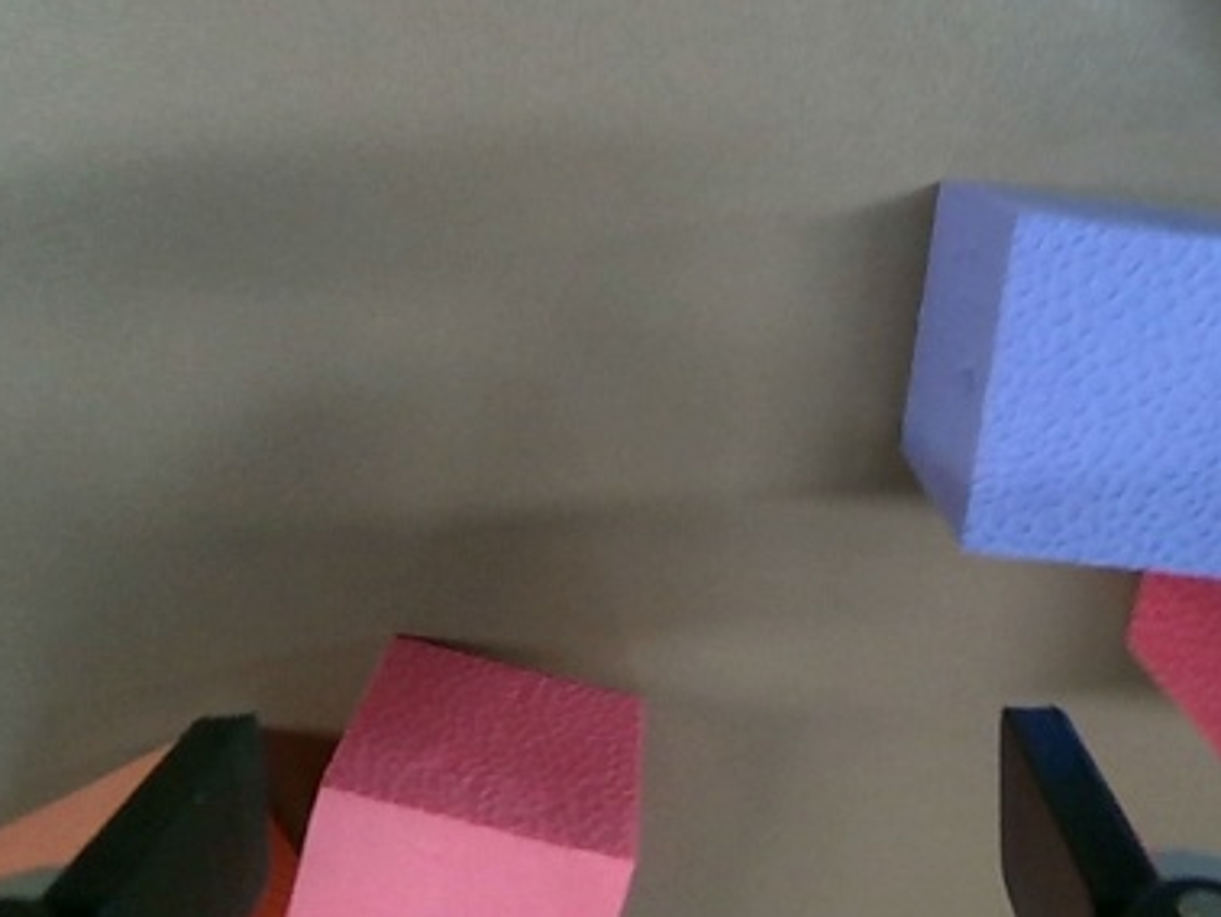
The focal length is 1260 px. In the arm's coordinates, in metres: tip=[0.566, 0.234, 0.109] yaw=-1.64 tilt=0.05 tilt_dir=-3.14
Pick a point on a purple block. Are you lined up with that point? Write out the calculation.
Purple block: at (1128, 379)
Spot straight below the gripper: (659, 470)
Error right in the picture ≈ 0.083 m
Error up in the picture ≈ 0.033 m
Picture right, in the arm's axes = (cos(yaw), sin(yaw)) = (cos(-1.64), sin(-1.64)) = (-0.069, -0.998)
Picture up, in the arm's axes = (-sin(yaw), cos(yaw)) = (0.998, -0.069)
Move = error right × picture right + error up × picture up = 0.083 × (-0.069, -0.998) + 0.033 × (0.998, -0.069) = (0.027, -0.085) m
New position = tip + move = (0.566, 0.234) + (0.027, -0.085) = (0.593, 0.149) m
Distance to move = √(0.027² + (-0.085)²) = 0.089 m
Lined up (within 0.02 m)? 0.089 ≥ 0.02, so no
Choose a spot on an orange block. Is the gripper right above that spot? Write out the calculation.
Orange block: at (59, 818)
Spot straight below the gripper: (659, 470)
Error right in the picture ≈ -0.134 m
Error up in the picture ≈ -0.074 m
Picture right, in the arm's axes = (cos(yaw), sin(yaw)) = (cos(-1.64), sin(-1.64)) = (-0.069, -0.998)
Picture up, in the arm's axes = (-sin(yaw), cos(yaw)) = (0.998, -0.069)
Move = error right × picture right + error up × picture up = -0.134 × (-0.069, -0.998) + (-0.074) × (0.998, -0.069) = (-0.065, 0.139) m
New position = tip + move = (0.566, 0.234) + (-0.065, 0.139) = (0.501, 0.373) m
Distance to move = √((-0.065)² + 0.139²) = 0.153 m
Lined up (within 0.02 m)? 0.153 ≥ 0.02, so no
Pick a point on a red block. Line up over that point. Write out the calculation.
Red block: at (466, 857)
Spot straight below the gripper: (659, 470)
Error right in the picture ≈ -0.034 m
Error up in the picture ≈ -0.055 m
Picture right, in the arm's axes = (cos(yaw), sin(yaw)) = (cos(-1.64), sin(-1.64)) = (-0.069, -0.998)
Picture up, in the arm's axes = (-sin(yaw), cos(yaw)) = (0.998, -0.069)
Move = error right × picture right + error up × picture up = -0.034 × (-0.069, -0.998) + (-0.055) × (0.998, -0.069) = (-0.053, 0.038) m
New position = tip + move = (0.566, 0.234) + (-0.053, 0.038) = (0.513, 0.272) m
Distance to move = √((-0.053)² + 0.038²) = 0.065 m
Lined up before moving (within 0.02 m)? 0.065 ≥ 0.02, so no
